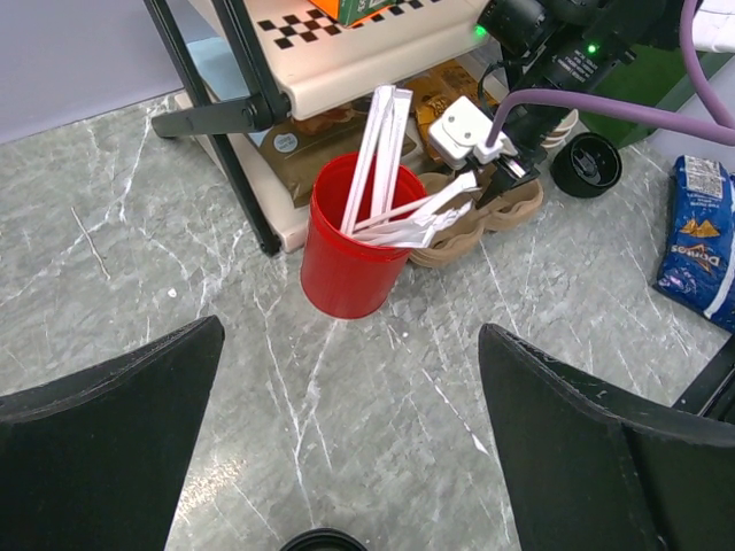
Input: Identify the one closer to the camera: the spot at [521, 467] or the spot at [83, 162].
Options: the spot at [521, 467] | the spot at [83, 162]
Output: the spot at [521, 467]
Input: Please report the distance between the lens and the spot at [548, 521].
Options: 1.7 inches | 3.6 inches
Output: 3.6 inches
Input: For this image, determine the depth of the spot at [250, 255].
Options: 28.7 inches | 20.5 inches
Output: 20.5 inches
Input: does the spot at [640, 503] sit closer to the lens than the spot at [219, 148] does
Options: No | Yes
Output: Yes
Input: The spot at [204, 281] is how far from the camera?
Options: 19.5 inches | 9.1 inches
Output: 19.5 inches
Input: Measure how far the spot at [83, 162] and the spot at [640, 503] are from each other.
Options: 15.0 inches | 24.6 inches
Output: 24.6 inches
